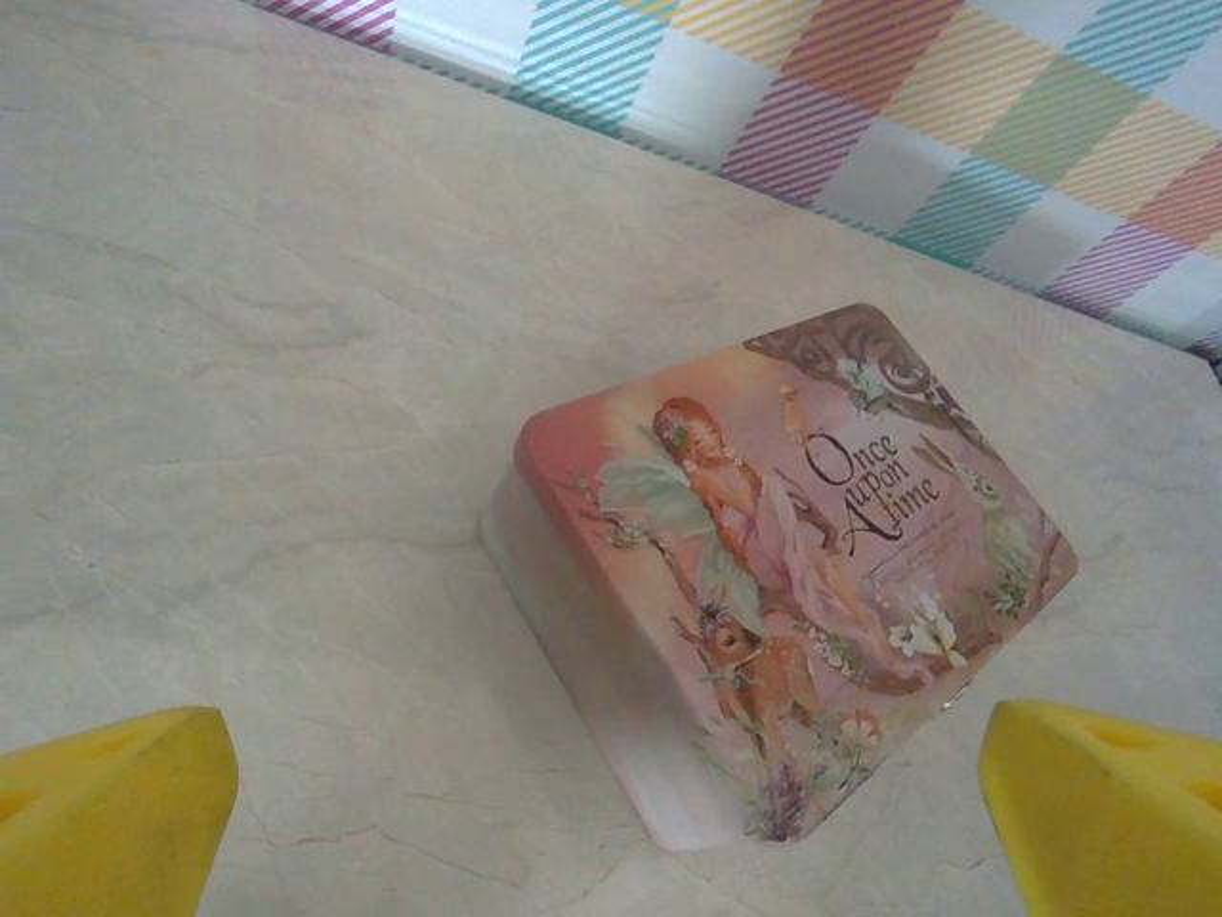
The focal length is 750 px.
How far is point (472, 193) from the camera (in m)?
0.468
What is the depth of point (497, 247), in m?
0.454
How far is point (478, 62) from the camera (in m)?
0.528
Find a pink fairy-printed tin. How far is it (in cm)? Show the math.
Position in the image: (766, 549)
Endpoints: (672, 369), (893, 746)
Size in pixels = √((893 − 672)² + (746 − 369)²) = 437 px
Actual size ≈ 17.5 cm
Depth = focal length × actual size / size in pixels = 750 × 17.5 / 437 = 30.0 cm
